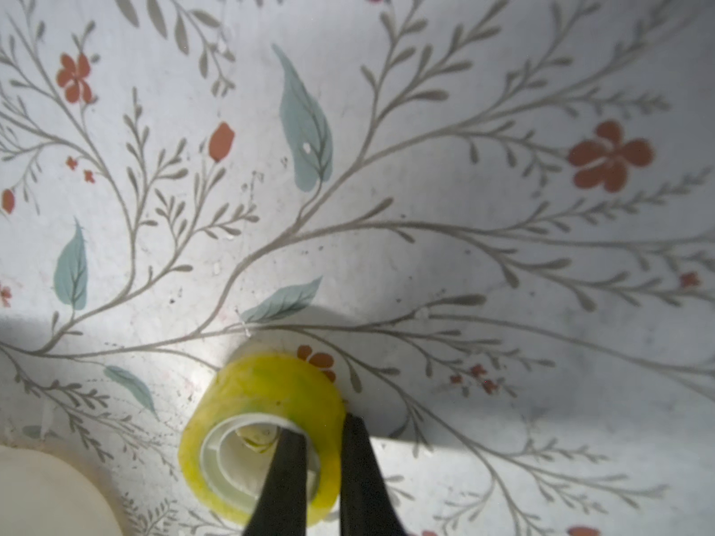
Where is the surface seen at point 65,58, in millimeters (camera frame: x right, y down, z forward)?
(-84, -56, 77)

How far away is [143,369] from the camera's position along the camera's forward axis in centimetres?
10.6

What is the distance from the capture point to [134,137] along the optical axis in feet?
0.267

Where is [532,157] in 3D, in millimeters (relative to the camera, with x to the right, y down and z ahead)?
(40, -24, 73)

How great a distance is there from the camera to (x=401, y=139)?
0.244 feet

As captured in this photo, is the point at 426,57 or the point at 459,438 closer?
the point at 426,57

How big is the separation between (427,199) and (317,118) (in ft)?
0.111

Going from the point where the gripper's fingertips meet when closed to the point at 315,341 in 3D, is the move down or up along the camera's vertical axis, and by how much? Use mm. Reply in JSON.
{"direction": "up", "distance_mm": 27}

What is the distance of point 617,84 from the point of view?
0.221ft

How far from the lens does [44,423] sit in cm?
12.2

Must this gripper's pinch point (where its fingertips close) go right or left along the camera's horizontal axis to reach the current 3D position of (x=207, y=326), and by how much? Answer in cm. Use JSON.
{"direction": "left", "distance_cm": 4.2}

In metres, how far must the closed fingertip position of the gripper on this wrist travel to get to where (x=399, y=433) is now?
0.022

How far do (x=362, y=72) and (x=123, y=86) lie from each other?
0.222 feet

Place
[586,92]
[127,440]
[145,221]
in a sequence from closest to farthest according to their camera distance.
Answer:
1. [586,92]
2. [145,221]
3. [127,440]

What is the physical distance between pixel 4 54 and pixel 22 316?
0.286 feet

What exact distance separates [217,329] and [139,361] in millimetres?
38

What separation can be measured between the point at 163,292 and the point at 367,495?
82 mm

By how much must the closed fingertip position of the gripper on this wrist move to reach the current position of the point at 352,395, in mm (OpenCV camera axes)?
(7, -11, 2)

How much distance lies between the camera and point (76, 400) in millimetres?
115

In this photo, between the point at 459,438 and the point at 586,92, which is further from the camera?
the point at 459,438

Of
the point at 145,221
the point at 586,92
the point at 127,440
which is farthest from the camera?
the point at 127,440

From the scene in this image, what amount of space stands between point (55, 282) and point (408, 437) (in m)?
0.134

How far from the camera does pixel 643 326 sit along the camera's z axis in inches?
3.18

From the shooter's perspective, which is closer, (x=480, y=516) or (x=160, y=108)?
(x=160, y=108)

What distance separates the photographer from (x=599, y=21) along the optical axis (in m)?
0.065

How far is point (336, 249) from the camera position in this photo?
0.276 feet

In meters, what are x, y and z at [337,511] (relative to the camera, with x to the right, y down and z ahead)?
(-0.008, 0.084, 0.112)
